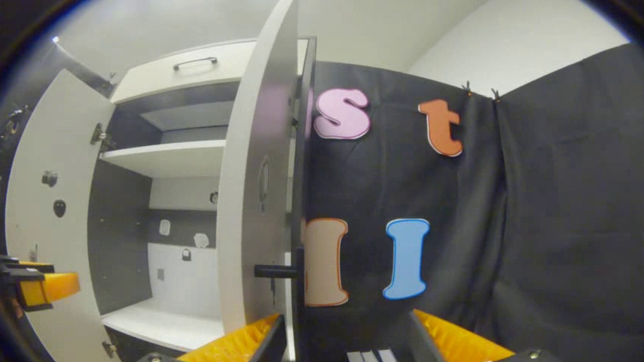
distance camera pixel (443,294)
(in m) Tell me briefly.
Answer:
Roughly 0.647 m from the viewpoint.
distance from camera to pixel (408,292), in m? Answer in a sentence.
Answer:
The camera is 0.676 m from pixel (408,292).
Which is nearer in depth, pixel (186,254) or pixel (440,68)? Tell me briefly.
Answer:
Pixel (186,254), it seems.
